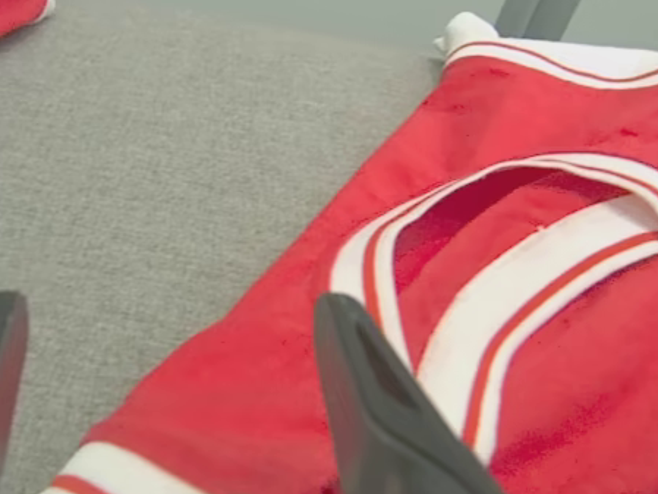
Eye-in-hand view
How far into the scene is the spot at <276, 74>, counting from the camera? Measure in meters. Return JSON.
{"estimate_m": 0.336}
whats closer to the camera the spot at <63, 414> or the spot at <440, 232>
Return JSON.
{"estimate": "spot at <63, 414>"}
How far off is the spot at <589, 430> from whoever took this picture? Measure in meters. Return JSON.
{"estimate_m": 0.197}
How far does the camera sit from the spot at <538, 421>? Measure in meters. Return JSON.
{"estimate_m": 0.192}
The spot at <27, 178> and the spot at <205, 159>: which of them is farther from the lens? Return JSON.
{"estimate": "spot at <205, 159>"}
